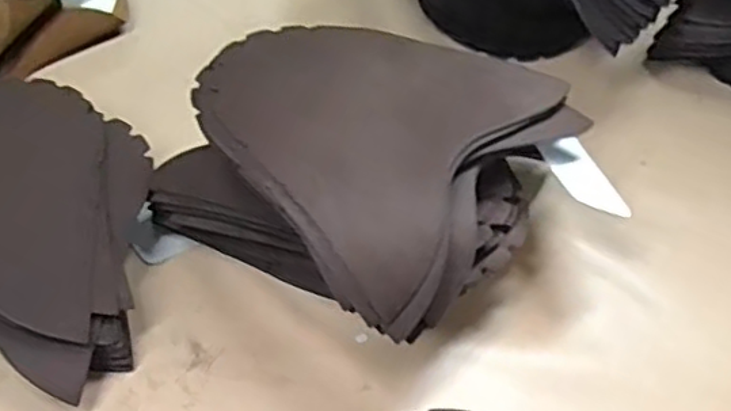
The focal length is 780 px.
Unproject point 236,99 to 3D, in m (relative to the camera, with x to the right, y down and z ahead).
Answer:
(-0.090, -0.072, 0.529)

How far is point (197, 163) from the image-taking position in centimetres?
60.4

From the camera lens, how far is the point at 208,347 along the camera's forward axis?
53.8 centimetres

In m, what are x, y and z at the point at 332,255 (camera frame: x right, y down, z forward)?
(-0.021, 0.031, 0.472)

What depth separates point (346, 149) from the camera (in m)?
0.514

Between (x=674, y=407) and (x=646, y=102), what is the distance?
321 millimetres

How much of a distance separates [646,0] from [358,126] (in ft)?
1.063

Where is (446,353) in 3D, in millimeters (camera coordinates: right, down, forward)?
(55, 104, 556)

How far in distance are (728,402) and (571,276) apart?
0.133 m

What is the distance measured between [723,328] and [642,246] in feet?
0.278

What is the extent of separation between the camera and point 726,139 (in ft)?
2.414

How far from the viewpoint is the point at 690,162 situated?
2.334ft

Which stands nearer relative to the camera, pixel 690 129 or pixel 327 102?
pixel 327 102

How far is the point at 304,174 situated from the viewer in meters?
0.496

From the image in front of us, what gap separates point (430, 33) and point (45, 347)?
498 millimetres

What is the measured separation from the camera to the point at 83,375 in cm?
48.9

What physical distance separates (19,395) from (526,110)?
39.5cm

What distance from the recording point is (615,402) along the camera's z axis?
1.799 feet

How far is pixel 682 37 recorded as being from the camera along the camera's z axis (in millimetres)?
757

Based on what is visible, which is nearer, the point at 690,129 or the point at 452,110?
the point at 452,110
